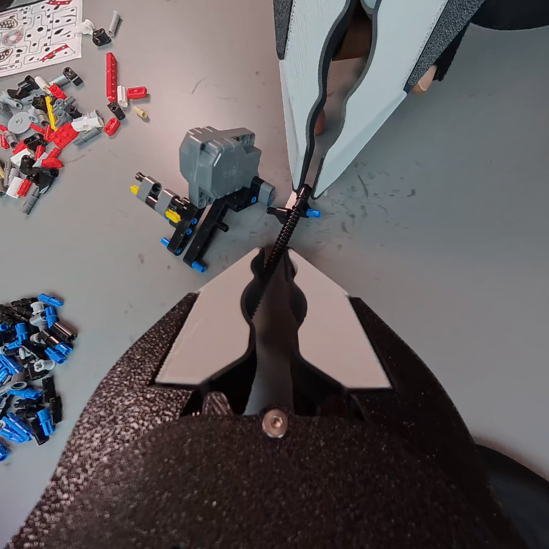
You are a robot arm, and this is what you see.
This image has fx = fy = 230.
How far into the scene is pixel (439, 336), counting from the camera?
Depth: 133 millimeters.

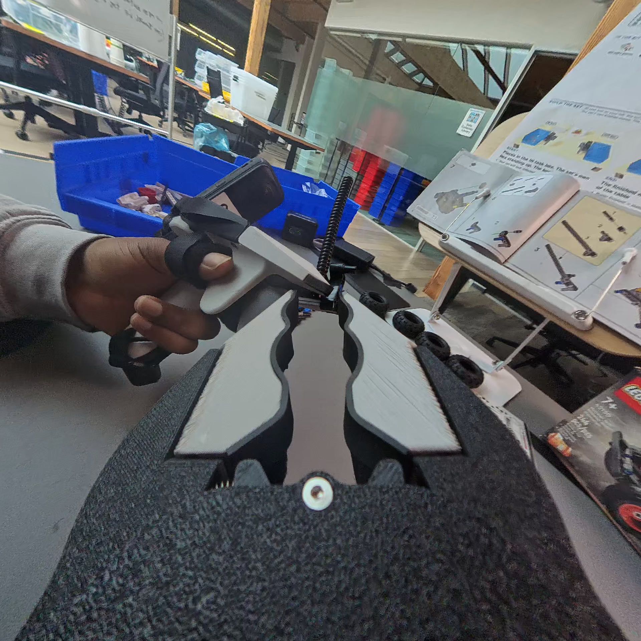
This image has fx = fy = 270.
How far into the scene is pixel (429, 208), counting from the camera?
Depth: 447 millimeters.

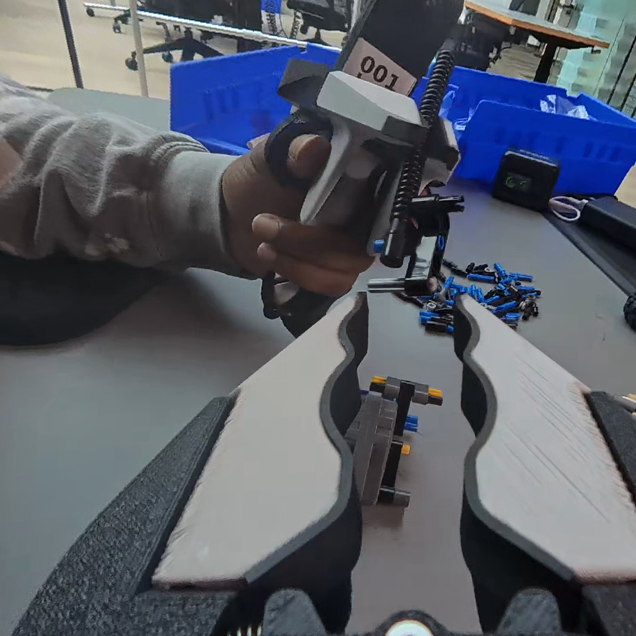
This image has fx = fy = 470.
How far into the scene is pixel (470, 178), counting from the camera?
Depth: 637 millimeters.

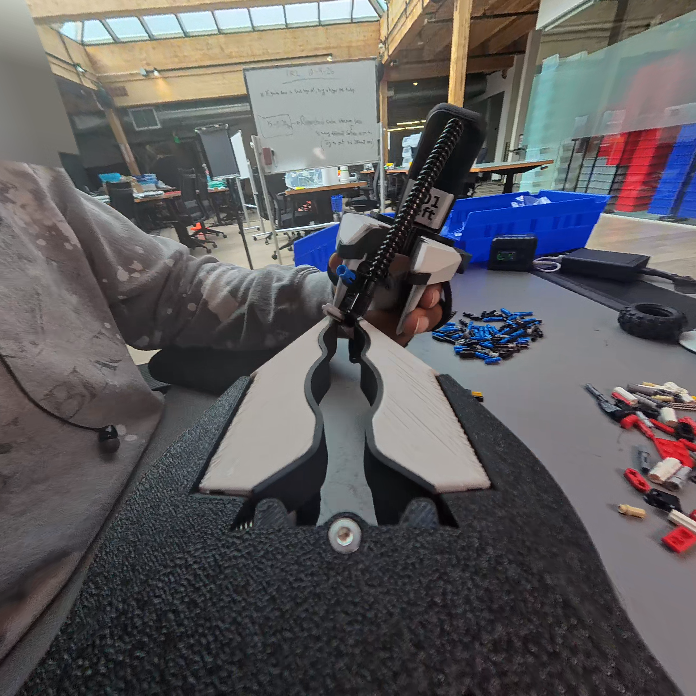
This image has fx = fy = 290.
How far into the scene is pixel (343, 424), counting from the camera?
Depth: 266 millimeters.

